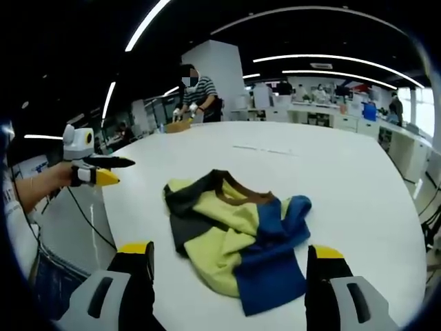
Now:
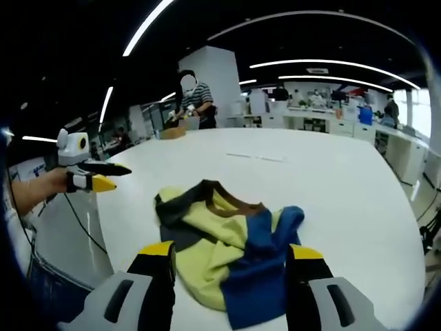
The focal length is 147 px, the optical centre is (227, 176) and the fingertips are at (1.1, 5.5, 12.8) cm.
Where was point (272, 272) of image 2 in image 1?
[283, 256]
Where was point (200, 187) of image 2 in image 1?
[211, 177]
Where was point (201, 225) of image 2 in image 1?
[212, 214]
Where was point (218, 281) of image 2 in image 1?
[230, 267]
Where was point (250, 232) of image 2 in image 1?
[262, 219]
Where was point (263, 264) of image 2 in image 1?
[274, 249]
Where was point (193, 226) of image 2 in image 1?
[203, 215]
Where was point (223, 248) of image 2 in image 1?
[234, 235]
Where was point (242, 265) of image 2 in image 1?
[253, 251]
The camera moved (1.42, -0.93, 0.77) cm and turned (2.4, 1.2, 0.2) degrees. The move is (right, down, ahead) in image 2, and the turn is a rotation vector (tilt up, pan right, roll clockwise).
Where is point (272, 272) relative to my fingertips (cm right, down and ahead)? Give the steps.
Match in image 1: (283, 256)
Lens distortion: too large to triangulate
Depth by eye ≈ 16.4 cm
Right of the camera ≈ 6.2 cm
Down from the camera ≈ 13.1 cm
Offset = (right, down, depth) - fingertips = (6.2, 13.1, 16.4) - (1.1, 5.5, 12.8) = (5.1, 7.6, 3.6) cm
Between the fingers? no
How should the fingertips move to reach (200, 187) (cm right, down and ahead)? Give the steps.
Match in image 1: (211, 177)
Lens distortion: small
Corrected for the turn = (211, 177) rotated by (-2.4, -1.2, -0.2) degrees = (208, 183)
Parallax in x = 208 - 200 = 8 px, too small to triangulate
Depth by eye ≈ 32.0 cm
Right of the camera = (x - centre x) × depth / focal length = (200 - 227) × 32.0 / 147 = -5.9 cm
Down from the camera = (y - centre y) × depth / focal length = (187 - 176) × 32.0 / 147 = 2.4 cm
Offset = (right, down, depth) - fingertips = (-5.9, 2.4, 32.0) - (1.1, 5.5, 12.8) = (-7.0, -3.1, 19.2) cm
Between the fingers? no
